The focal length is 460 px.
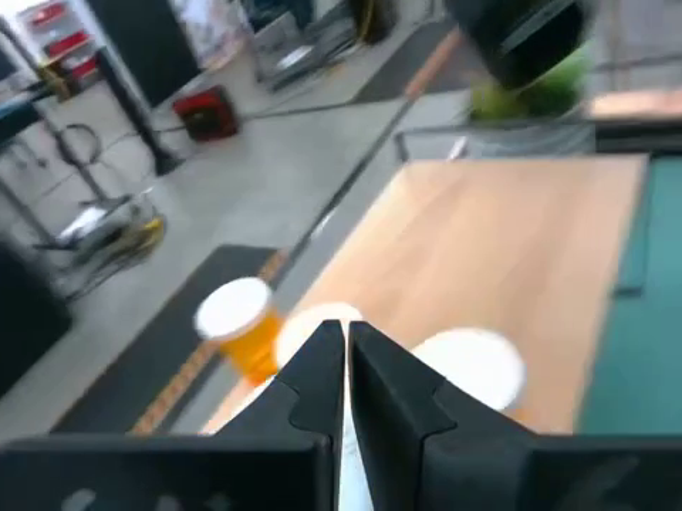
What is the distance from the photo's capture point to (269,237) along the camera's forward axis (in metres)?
2.356

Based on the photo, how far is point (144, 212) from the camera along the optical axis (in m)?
3.080

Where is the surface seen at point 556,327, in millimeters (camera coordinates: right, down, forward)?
(120, 40, 266)

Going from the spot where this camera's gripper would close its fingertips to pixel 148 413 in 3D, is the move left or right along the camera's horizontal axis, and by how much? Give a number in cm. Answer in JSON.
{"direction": "left", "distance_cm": 74.5}

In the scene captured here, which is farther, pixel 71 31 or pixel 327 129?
pixel 71 31

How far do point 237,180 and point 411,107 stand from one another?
1193 mm

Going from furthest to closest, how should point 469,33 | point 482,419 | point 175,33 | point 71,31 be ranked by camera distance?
point 175,33, point 71,31, point 469,33, point 482,419

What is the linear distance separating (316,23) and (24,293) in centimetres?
326.6

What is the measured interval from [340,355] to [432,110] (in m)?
2.889

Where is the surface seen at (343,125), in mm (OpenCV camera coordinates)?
(9, -862, 3069)

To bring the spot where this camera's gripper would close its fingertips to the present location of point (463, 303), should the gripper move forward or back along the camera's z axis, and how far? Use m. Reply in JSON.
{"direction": "forward", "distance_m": 0.191}

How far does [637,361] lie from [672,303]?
0.232ft

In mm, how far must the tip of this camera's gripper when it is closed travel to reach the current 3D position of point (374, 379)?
32

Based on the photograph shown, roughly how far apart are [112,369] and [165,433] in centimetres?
56.2

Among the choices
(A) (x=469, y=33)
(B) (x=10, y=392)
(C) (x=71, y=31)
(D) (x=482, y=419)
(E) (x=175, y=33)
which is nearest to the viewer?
(D) (x=482, y=419)

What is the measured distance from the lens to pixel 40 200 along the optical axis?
359.9 cm

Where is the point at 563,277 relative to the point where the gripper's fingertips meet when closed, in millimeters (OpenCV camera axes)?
(134, -7, 181)

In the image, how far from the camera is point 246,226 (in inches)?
99.43

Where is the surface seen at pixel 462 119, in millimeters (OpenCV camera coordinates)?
(137, -154, 536)

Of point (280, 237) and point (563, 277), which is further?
point (280, 237)

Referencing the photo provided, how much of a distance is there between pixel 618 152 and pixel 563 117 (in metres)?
0.159

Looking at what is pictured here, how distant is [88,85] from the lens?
395.9cm

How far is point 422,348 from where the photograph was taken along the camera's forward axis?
204 mm

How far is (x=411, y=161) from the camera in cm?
46.1

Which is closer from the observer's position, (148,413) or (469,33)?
(469,33)

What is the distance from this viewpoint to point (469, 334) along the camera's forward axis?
0.200 metres

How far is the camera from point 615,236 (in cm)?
30.2
